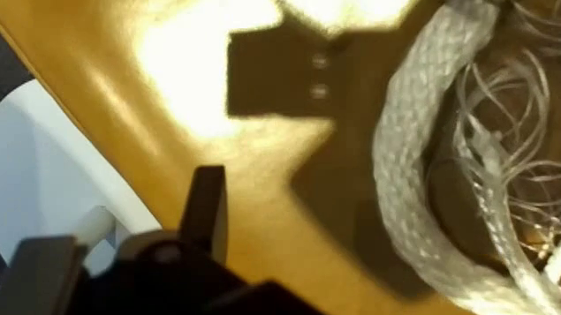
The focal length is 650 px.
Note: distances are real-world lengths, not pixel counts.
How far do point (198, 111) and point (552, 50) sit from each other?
0.433 feet

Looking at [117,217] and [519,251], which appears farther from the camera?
[117,217]

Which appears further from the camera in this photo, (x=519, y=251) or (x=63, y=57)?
(x=63, y=57)

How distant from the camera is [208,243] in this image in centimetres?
12.6

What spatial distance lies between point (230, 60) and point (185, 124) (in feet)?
0.11

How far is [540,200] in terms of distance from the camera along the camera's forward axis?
235mm

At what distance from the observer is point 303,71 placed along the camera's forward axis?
242 mm

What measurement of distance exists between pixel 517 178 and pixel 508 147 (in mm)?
12

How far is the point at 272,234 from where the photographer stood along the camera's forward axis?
0.27 meters

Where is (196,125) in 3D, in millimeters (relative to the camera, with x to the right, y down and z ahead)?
(-33, -13, 258)

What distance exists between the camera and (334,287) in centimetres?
27.0

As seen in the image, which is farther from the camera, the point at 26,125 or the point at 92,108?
the point at 26,125

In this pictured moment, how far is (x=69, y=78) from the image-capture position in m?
0.26

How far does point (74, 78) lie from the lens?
0.855 feet

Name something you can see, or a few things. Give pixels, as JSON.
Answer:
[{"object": "frayed white rope", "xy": [400, 147]}]

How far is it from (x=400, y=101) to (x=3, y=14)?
16.1 cm

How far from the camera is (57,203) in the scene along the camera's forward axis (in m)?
1.28

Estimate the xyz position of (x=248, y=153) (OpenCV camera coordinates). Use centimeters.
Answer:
(-1.3, -0.2, 25.8)
